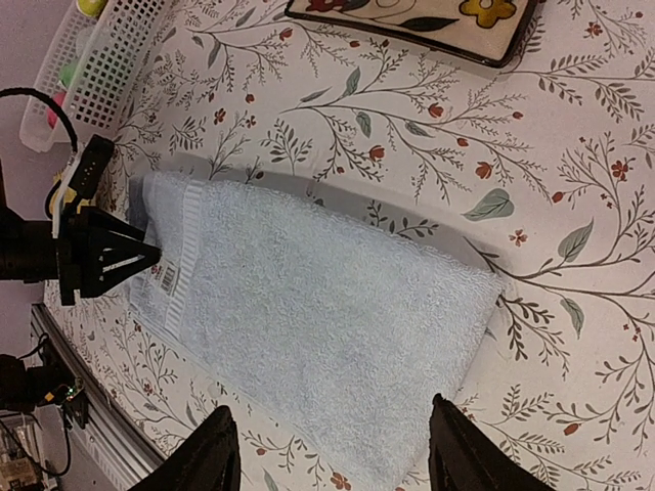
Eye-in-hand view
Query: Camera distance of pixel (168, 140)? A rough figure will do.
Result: about 36 cm
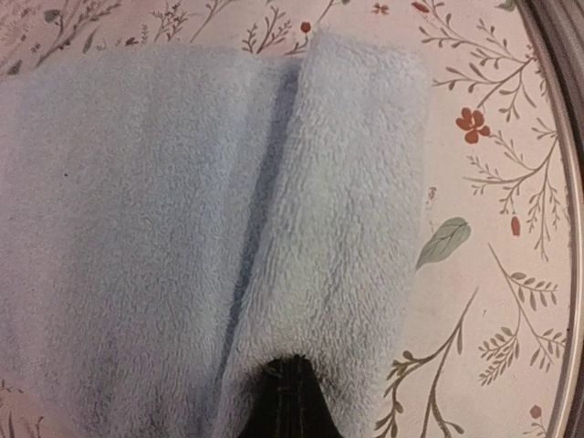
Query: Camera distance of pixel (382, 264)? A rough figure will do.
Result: about 9 cm
